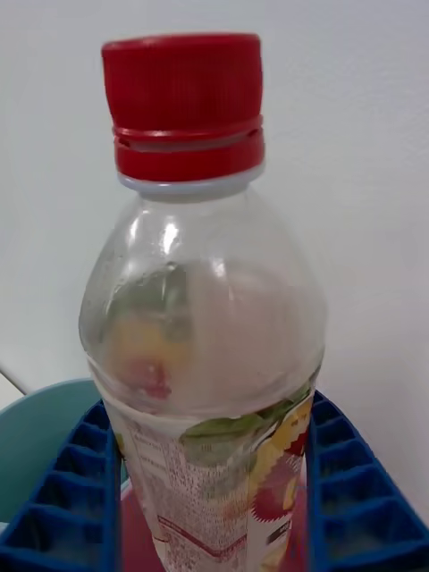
Q1. Guess how far the spot at pixel (x=411, y=79) is from the lens. Roughly is fine.
A1. 7 inches

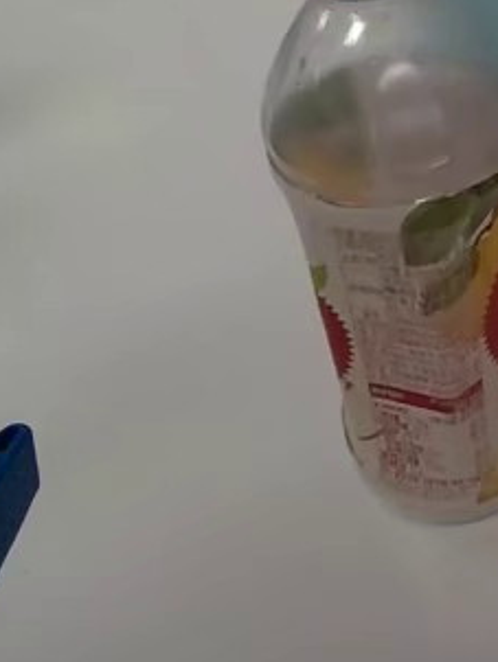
Q2. Guess how far the bottle @ (x=406, y=191) is from the lens. Roughly is fine.
A2. 7 inches

